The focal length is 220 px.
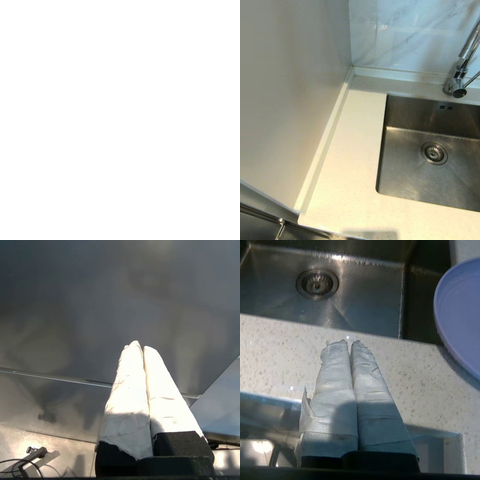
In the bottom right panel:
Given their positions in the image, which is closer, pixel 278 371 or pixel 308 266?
pixel 278 371

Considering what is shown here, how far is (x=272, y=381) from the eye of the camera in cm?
22.0

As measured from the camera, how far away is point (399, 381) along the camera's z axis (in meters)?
0.24

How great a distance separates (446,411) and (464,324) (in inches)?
4.17

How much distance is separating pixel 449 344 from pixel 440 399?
0.187 ft

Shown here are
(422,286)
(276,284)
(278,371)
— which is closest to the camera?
(278,371)

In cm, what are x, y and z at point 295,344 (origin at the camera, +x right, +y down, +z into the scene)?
(-7.6, -1.8, 24.3)

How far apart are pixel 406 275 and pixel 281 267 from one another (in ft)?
1.15

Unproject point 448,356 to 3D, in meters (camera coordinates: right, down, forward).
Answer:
(0.098, -0.004, 0.260)

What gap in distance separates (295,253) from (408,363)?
54.3 cm

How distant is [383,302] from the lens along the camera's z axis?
57.1 centimetres

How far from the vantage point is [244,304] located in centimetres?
52.2

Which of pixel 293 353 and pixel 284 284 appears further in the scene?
pixel 284 284

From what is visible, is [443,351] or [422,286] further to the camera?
[422,286]

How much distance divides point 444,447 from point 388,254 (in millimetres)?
530

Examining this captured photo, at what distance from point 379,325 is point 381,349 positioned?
0.963 feet

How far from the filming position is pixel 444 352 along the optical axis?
10.35 inches

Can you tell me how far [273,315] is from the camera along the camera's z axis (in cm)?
51.9

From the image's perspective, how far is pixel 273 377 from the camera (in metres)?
0.22

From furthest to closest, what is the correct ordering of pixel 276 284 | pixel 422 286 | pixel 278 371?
pixel 276 284
pixel 422 286
pixel 278 371

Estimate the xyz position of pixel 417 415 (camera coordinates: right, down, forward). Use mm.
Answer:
(55, 55, 224)

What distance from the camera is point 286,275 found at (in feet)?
1.90

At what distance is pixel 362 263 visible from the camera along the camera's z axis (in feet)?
2.04
